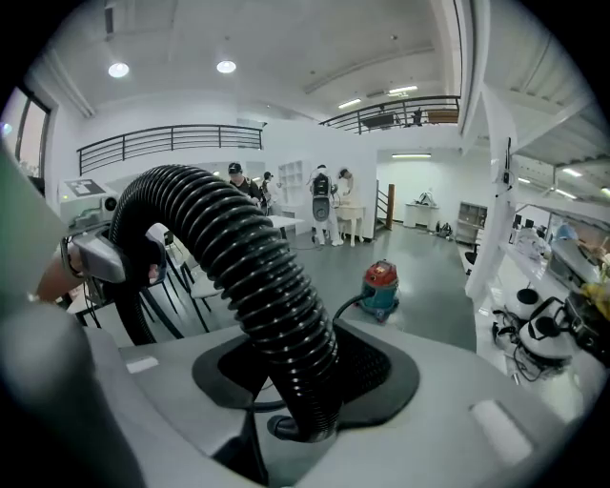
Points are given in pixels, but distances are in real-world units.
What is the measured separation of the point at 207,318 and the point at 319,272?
147.0 centimetres

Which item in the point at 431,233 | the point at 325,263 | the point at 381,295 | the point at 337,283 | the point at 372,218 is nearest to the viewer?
the point at 381,295

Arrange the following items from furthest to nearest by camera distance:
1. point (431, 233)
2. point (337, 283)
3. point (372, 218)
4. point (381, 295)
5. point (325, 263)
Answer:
point (431, 233), point (372, 218), point (325, 263), point (337, 283), point (381, 295)

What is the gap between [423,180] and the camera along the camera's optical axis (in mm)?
3642

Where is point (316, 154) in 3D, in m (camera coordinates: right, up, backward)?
(0.282, 2.220, -3.081)

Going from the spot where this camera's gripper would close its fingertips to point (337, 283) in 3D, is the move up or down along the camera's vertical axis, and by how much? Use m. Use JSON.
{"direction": "down", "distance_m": 0.385}

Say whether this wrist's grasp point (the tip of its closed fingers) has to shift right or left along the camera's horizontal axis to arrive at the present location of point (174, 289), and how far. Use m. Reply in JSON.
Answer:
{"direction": "left", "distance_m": 1.608}

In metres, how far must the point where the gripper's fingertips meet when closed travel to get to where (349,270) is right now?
2.006

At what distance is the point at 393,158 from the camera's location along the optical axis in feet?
13.466

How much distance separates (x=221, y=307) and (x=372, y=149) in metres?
3.569

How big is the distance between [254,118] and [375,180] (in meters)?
5.118

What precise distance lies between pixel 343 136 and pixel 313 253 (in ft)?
8.437

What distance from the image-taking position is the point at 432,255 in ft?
7.056

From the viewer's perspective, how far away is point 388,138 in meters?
3.210

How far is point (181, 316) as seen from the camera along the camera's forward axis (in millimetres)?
1156

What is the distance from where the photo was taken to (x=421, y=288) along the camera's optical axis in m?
1.414

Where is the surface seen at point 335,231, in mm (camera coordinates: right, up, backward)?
(605, 327, -2771)

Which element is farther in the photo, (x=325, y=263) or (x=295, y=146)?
(x=295, y=146)

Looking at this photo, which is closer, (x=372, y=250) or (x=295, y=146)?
(x=372, y=250)

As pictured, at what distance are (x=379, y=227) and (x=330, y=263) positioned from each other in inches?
93.63

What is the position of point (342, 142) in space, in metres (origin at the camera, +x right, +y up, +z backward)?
(0.807, 2.266, -2.640)

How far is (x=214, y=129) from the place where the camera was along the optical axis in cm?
341.0

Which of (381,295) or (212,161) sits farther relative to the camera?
(212,161)

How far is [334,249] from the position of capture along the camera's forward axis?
2.720 m

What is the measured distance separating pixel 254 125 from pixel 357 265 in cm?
602.8

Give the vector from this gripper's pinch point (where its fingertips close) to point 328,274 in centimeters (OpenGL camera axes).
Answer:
(32.5, -30.5, -182.7)

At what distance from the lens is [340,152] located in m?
2.735
